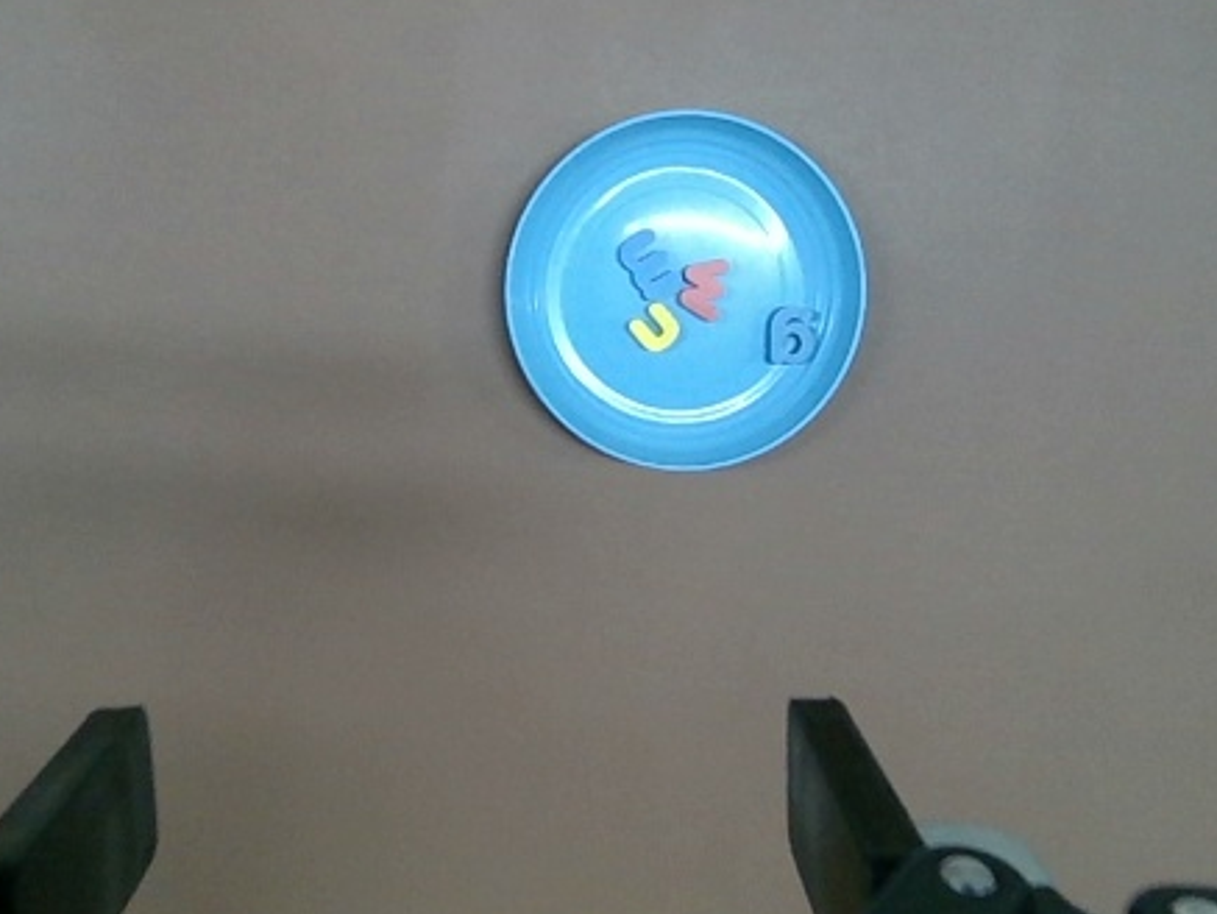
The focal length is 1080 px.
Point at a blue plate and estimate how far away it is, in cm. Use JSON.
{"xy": [683, 263], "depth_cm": 60.4}
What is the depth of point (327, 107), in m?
0.604
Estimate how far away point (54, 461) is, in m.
0.621
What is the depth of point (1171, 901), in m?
0.099
